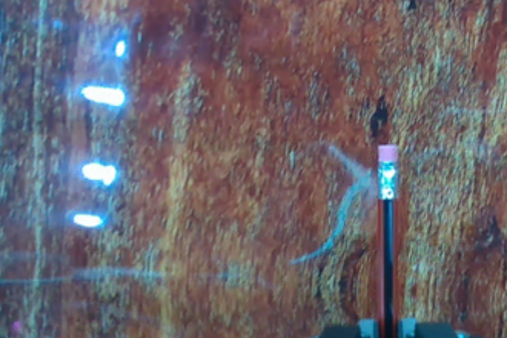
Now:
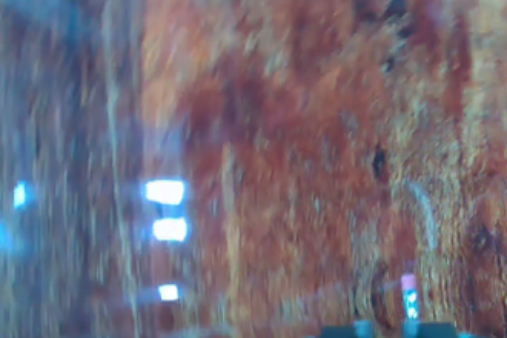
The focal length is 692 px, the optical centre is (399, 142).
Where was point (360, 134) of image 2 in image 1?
[361, 80]
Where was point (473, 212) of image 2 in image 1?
[485, 203]
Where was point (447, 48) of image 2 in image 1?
out of view
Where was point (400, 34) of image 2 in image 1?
out of view
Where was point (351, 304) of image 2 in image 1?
[313, 284]
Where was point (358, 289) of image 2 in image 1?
[326, 267]
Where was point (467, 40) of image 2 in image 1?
out of view
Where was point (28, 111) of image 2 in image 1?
out of view
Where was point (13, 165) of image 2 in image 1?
out of view
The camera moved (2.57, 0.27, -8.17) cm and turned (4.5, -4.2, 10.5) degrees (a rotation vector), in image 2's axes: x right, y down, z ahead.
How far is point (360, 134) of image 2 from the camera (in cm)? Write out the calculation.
Match in image 1: (361, 80)
Lens distortion: small
Without the rotation = (361, 80) rotated by (-4.5, 4.2, -10.5) degrees = (406, 138)
Shift in x = 406 − 360 = 46 px
Pixels from centre = 406 − 399 = 7 px
Depth = (focal length × move right − pixels from centre × move ahead) / shift = (692 × 2.57 − 7 × (-8.17)) / 46 = (1778.44 − (-57.19)) / 46 = 1835.63 / 46 = 39.9 cm
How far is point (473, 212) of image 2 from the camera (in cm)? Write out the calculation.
Match in image 1: (485, 203)
Lens distortion: small
Without the rotation = (485, 203) rotated by (-4.5, 4.2, -10.5) degrees = (553, 237)
Shift in x = 553 − 473 = 80 px
Pixels from centre = 553 − 399 = 154 px
Depth = (focal length × move right − pixels from centre × move ahead) / shift = (692 × 2.57 − 154 × (-8.17)) / 80 = (1778.44 − (-1258.18)) / 80 = 3036.62 / 80 = 38.0 cm
